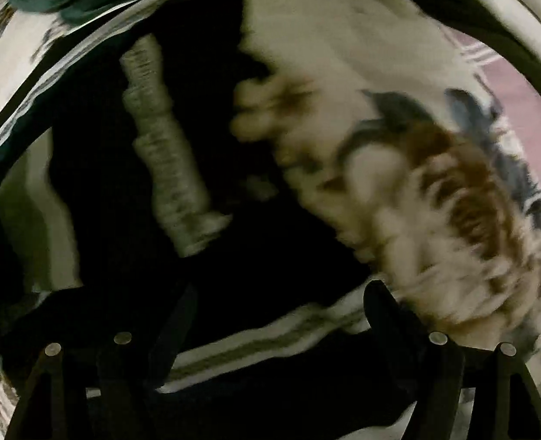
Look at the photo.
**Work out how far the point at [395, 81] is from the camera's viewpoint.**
roughly 14.5 cm

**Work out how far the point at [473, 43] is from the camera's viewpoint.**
roughly 14.1 cm

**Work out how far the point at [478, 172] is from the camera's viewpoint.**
roughly 13.5 cm

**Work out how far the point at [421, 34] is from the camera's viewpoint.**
roughly 14.5 cm

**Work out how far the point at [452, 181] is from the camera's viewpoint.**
roughly 13.7 cm

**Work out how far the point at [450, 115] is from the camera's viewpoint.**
roughly 14.0 cm

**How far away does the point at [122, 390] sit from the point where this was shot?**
roughly 5.0 cm

